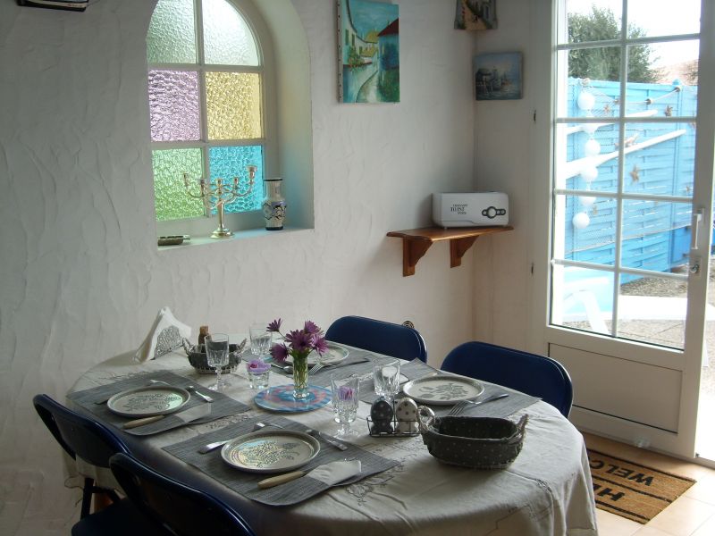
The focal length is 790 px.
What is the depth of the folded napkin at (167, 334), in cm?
259.0
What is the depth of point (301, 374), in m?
2.170
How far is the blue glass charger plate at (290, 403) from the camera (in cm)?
217.2
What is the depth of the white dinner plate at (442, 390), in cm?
221.5
